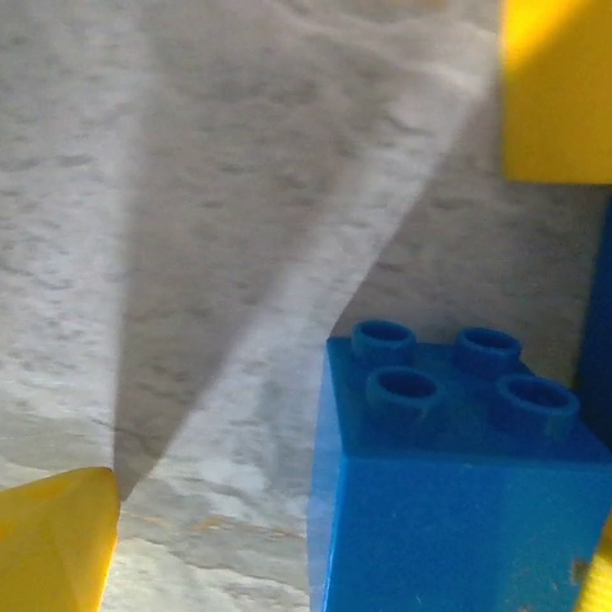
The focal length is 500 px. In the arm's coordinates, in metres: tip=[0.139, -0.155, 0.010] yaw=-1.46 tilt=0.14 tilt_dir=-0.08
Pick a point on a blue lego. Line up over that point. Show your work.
Blue lego: pixel (451, 491)
Where the gripper would land: (298, 492)
Error right in the picture: about 0.017 m
Error up in the picture: about 0.023 m
Picture right, in the arm's axes = (cos(yaw), sin(yaw)) = (cos(-1.46), sin(-1.46)) = (0.111, -0.994)
Picture up, in the arm's axes = (-sin(yaw), cos(yaw)) = (0.994, 0.111)
Move = error right * picture right + error up * picture up = 0.017 * (0.111, -0.994) + 0.023 * (0.994, 0.111) = (0.025, -0.014) m
Goal = tip + move = (0.139, -0.155) + (0.025, -0.014) = (0.164, -0.169) m
Length of the move = sqrt(0.025^2 + (-0.014)^2) = 0.029 m
Lined up already (within 0.02 m)? 0.029 >= 0.02, so no
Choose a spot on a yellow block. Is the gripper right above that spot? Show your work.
Yellow block: pixel (592, 89)
Where the gripper would land: (298, 492)
Error right in the picture: about 0.036 m
Error up in the picture: about 0.068 m
Picture right, in the arm's axes = (cos(yaw), sin(yaw)) = (cos(-1.46), sin(-1.46)) = (0.111, -0.994)
Picture up, in the arm's axes = (-sin(yaw), cos(yaw)) = (0.994, 0.111)
Move = error right * picture right + error up * picture up = 0.036 * (0.111, -0.994) + 0.068 * (0.994, 0.111) = (0.072, -0.028) m
Goal = tip + move = (0.139, -0.155) + (0.072, -0.028) = (0.211, -0.183) m
Length of the move = sqrt(0.072^2 + (-0.028)^2) = 0.077 m
Lined up (within 0.02 m)? 0.077 >= 0.02, so no
